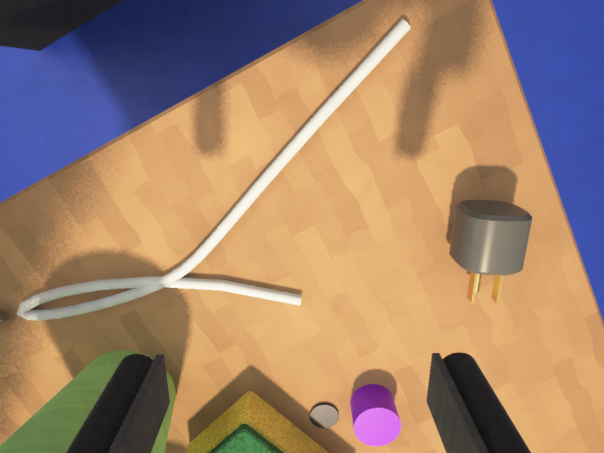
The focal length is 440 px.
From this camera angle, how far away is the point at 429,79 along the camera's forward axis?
0.710 feet

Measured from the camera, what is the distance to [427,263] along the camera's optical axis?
9.67 inches

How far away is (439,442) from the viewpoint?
0.28 m

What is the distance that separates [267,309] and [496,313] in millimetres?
132

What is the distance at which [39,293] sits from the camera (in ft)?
0.81

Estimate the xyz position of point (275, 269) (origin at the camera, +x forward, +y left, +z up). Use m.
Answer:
(0.247, 0.015, -0.024)

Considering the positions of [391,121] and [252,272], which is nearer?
[391,121]

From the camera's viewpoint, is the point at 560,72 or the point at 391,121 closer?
the point at 391,121

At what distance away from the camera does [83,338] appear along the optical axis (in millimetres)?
261

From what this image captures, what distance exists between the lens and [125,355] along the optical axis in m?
0.26

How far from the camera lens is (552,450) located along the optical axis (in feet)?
0.93

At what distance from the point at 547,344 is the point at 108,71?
3.182 ft

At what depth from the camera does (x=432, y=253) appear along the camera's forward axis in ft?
0.80

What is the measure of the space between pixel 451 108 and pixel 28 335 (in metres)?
0.27

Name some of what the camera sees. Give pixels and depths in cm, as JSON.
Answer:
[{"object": "coin", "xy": [324, 415], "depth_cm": 27.4}, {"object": "plug", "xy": [489, 242], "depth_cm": 20.6}, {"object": "cup", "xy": [75, 409], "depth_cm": 20.4}, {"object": "cylinder", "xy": [375, 415], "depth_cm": 25.1}]

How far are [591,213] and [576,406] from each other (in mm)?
927

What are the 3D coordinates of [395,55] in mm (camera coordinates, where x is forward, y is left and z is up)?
(213, -45, 82)
